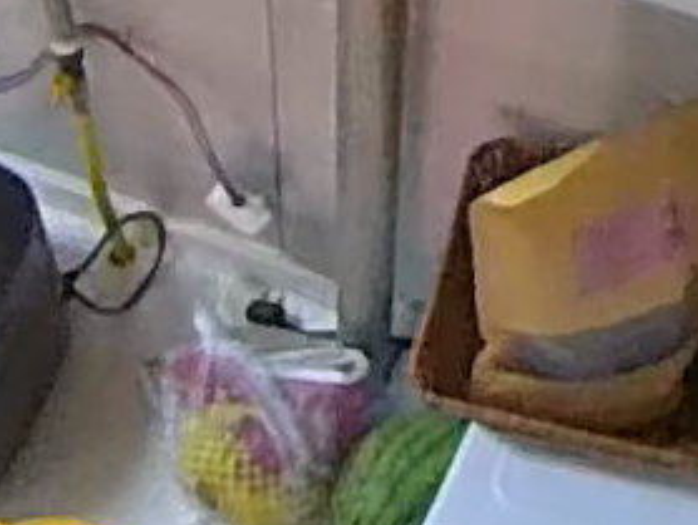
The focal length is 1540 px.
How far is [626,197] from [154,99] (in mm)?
583

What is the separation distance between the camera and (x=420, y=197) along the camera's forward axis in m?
1.283

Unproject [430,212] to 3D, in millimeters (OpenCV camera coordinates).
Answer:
(68, -42, 1282)

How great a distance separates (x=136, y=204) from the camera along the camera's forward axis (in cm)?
151.3

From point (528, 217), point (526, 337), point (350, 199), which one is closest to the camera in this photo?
point (528, 217)

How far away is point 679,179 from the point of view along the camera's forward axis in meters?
0.897

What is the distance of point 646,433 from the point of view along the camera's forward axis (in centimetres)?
106.1

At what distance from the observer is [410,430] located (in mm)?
1285

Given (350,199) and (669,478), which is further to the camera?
(350,199)

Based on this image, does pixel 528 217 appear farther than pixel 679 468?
No

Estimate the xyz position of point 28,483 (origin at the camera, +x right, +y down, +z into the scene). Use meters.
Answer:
(-0.294, 0.203, 1.407)

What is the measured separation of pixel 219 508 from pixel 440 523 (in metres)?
0.322

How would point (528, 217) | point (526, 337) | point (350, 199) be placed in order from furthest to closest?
point (350, 199) > point (526, 337) > point (528, 217)

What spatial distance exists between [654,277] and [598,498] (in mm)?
177

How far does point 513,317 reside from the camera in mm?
946

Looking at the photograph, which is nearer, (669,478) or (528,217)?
(528,217)

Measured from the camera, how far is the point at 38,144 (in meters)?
1.629

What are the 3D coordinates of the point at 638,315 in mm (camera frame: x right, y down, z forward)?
(183, 33, 981)

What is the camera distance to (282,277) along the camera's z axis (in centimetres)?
151.4

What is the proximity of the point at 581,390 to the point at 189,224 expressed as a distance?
0.573 metres

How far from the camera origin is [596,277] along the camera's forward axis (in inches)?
37.11

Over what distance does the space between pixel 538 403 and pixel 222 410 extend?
38.4 centimetres

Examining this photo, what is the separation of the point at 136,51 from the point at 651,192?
1.851 feet
